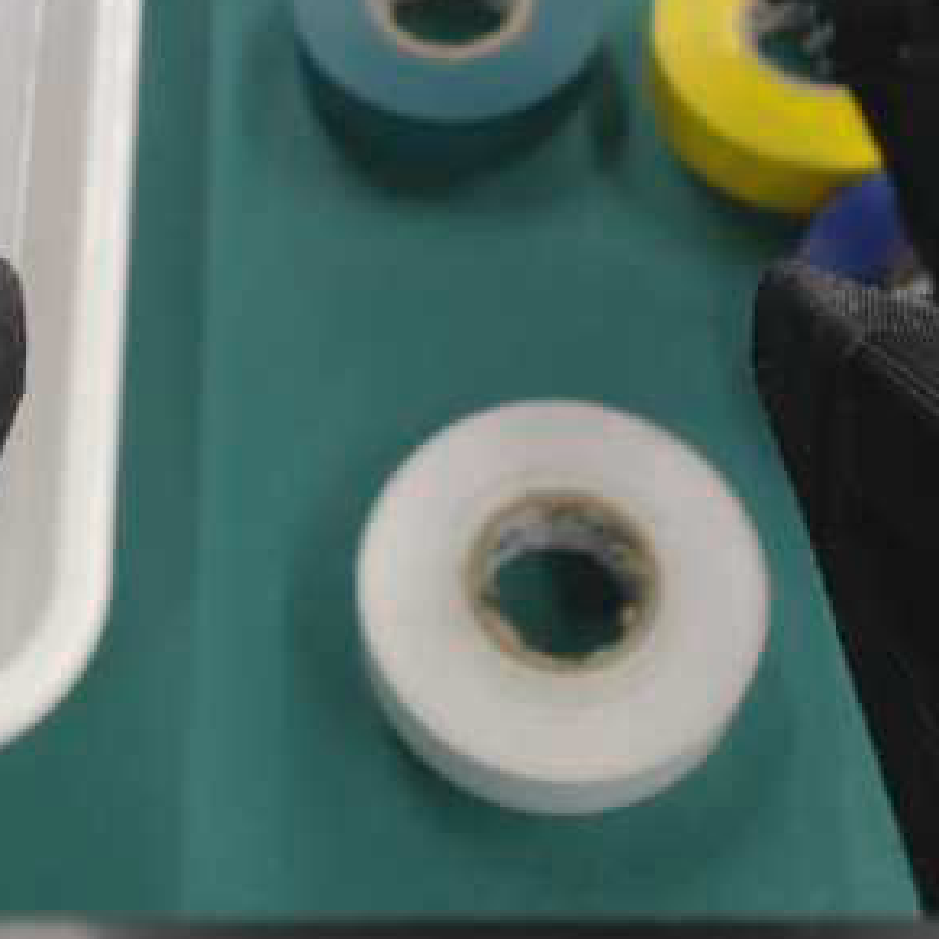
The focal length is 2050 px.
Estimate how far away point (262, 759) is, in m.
0.386
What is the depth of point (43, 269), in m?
0.436
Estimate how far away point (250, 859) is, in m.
0.376
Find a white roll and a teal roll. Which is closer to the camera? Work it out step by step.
White roll: pixel (543, 737), depth ≈ 36.7 cm
Teal roll: pixel (450, 4), depth ≈ 48.3 cm
Comparison: 36.7 < 48.3
Closer: white roll
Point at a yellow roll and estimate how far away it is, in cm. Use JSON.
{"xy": [772, 140], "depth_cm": 44.3}
